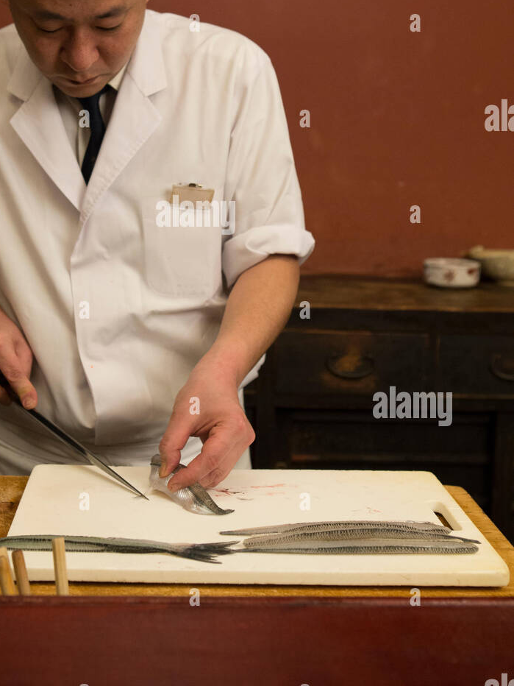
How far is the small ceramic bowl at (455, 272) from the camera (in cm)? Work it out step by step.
Opposite edges: (422, 273), (480, 273)
Actual size ≈ 18.1 cm
Apparent size = 480 − 422 = 58 px
Focal length ≈ 930 px
Distance = focal length × actual size ÷ apparent size = 930 × 18.1 ÷ 58 = 290.2 cm
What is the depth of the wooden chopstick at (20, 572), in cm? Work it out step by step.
Opposite edges: (16, 550), (25, 595)
Actual size ≈ 5.1 cm
Apparent size = √((25 − 16)² + (595 − 550)²) = 46 px
Distance = focal length × actual size ÷ apparent size = 930 × 5.1 ÷ 46 = 103.1 cm
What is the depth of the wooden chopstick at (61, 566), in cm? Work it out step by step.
Opposite edges: (57, 537), (62, 596)
Actual size ≈ 6.5 cm
Apparent size = √((62 − 57)² + (596 − 537)²) = 59 px
Distance = focal length × actual size ÷ apparent size = 930 × 6.5 ÷ 59 = 102.5 cm
